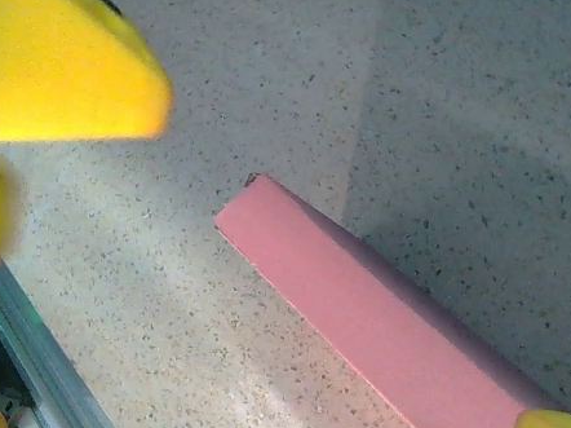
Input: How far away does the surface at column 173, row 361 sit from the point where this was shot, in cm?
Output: 35.8 cm
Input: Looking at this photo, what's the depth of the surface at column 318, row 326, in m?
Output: 0.173 m
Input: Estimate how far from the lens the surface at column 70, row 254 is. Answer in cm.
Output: 44.0 cm
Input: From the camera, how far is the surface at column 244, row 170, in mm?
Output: 373 mm
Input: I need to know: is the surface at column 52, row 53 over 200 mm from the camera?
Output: nope
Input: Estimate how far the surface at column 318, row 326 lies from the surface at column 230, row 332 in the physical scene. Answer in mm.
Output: 181 mm
